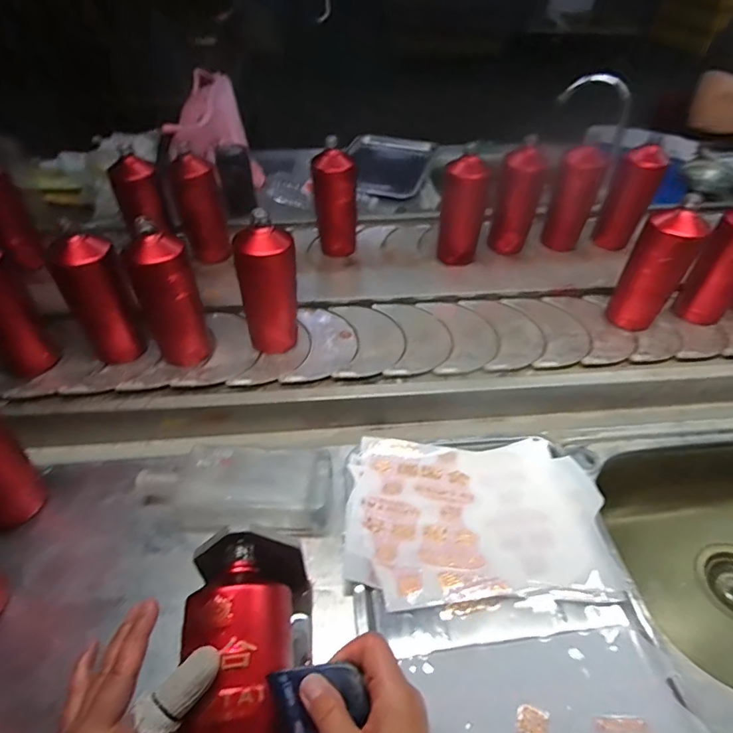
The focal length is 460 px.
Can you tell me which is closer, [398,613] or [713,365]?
[398,613]

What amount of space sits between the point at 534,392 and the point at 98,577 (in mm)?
593

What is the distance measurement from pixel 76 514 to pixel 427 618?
426mm

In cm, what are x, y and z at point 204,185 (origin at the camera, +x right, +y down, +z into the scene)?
(-30.2, -33.6, 85.1)

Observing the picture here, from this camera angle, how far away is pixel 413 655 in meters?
0.433

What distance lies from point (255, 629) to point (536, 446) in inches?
16.09

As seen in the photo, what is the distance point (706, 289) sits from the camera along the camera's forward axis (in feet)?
2.443

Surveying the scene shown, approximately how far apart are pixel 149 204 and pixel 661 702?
975 mm

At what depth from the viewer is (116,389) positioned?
0.644 metres

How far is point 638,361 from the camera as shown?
70.1cm

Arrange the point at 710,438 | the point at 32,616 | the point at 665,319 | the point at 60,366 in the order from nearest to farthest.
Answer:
1. the point at 32,616
2. the point at 710,438
3. the point at 60,366
4. the point at 665,319

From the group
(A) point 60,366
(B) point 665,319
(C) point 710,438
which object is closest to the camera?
(C) point 710,438

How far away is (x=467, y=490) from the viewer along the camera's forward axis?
1.834 feet

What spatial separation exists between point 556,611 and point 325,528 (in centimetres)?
25.5

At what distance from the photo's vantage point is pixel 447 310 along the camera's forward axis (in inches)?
31.70

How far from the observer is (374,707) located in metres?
0.299

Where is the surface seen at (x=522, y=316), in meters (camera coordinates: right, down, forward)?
(0.269, -0.087, 0.791)

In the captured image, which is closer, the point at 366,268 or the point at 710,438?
the point at 710,438

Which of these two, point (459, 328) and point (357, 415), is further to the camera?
point (459, 328)

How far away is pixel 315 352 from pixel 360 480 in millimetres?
233

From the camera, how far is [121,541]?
0.520m

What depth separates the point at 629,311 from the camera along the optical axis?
29.55 inches

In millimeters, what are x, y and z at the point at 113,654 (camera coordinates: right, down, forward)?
(-184, 210, 334)
